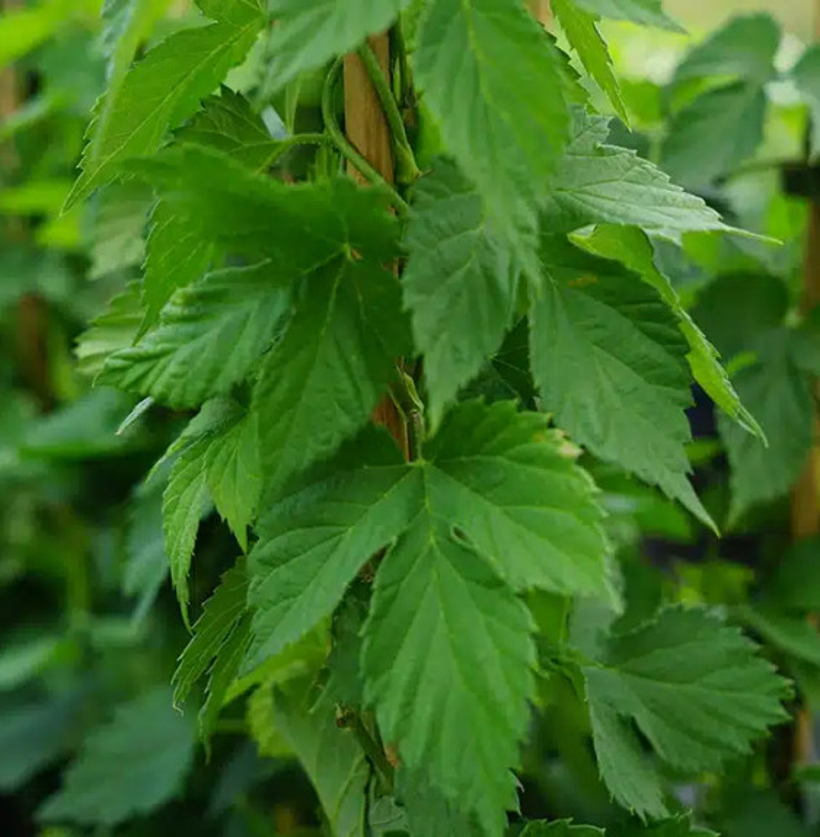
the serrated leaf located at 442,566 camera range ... 20.8 in
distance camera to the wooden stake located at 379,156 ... 23.7 in
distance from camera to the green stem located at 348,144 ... 23.2 in
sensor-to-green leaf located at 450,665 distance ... 20.3 in
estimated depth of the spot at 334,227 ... 21.3 in
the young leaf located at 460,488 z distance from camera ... 21.5 in
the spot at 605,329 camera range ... 22.1 in
